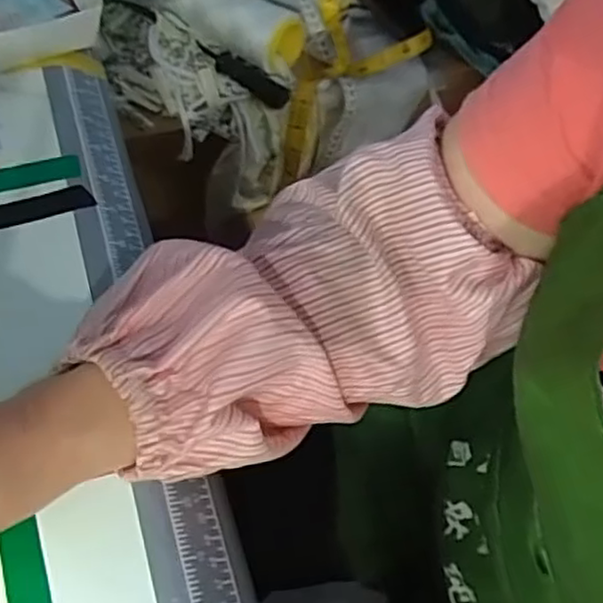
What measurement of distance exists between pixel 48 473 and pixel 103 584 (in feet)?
0.194

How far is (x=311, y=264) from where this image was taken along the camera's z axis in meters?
0.323

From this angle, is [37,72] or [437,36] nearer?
[37,72]

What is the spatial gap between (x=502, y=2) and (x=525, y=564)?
0.577 meters

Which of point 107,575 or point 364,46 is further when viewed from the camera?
point 364,46

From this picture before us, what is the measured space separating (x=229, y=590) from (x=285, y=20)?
56.0 cm

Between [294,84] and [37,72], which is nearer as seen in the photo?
[37,72]

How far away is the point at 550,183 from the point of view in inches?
11.05

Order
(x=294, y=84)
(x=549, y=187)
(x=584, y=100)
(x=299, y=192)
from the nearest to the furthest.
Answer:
(x=584, y=100) < (x=549, y=187) < (x=299, y=192) < (x=294, y=84)

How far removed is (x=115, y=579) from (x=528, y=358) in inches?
7.55

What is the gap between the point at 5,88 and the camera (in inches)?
17.14

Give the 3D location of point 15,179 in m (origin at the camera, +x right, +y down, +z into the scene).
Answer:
(-0.167, -0.071, 0.400)

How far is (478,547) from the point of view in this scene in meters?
0.415

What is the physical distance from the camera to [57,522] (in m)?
0.296

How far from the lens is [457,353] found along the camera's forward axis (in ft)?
1.092

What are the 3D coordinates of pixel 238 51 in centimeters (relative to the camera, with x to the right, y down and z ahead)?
(-6.6, -26.3, 73.0)

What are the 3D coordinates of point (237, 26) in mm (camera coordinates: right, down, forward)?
(-64, -278, 699)

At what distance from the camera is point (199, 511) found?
1.071 ft

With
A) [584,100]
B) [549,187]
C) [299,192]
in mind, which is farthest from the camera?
[299,192]

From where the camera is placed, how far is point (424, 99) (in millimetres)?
739

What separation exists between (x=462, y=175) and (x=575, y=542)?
14.9cm

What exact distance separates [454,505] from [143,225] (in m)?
0.256

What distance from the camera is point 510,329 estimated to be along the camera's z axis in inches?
13.03
